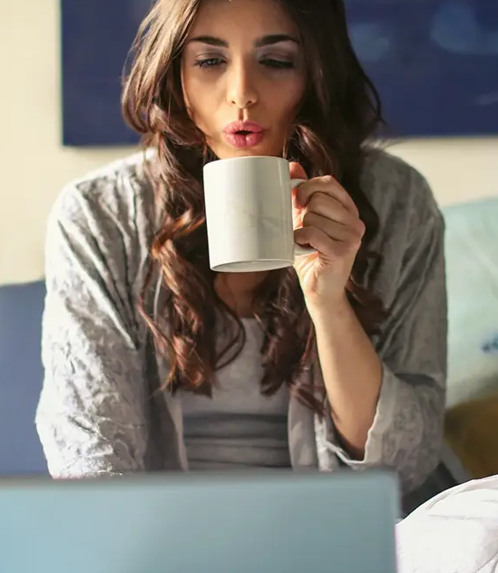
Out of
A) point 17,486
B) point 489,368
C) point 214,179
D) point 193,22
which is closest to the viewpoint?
point 17,486

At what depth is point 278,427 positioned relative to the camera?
1561 millimetres

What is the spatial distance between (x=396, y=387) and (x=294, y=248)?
1.17ft

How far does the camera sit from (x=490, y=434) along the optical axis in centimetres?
169

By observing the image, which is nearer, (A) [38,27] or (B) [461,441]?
(B) [461,441]

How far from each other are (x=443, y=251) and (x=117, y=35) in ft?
2.94

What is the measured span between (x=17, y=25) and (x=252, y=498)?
1806 mm

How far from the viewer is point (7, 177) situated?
2.29m

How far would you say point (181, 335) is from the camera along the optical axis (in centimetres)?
152

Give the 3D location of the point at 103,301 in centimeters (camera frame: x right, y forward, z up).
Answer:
(-19, 152, -2)

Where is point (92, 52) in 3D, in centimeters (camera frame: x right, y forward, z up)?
(-30, 225, 44)

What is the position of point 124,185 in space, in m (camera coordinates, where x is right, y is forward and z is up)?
(-0.17, 1.61, 0.14)

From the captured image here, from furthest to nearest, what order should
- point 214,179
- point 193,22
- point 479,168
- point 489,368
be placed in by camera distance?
point 479,168, point 489,368, point 193,22, point 214,179

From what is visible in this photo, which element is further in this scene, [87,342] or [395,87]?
[395,87]

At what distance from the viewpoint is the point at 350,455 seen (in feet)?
4.95

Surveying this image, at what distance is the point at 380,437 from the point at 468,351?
0.46 meters

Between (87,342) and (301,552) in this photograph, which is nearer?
(301,552)

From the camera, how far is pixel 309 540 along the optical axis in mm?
670

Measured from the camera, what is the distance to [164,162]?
5.09 ft

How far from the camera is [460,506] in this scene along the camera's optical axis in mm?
1122

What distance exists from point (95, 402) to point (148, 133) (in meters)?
0.37

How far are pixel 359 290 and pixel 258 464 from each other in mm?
262

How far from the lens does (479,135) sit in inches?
85.3
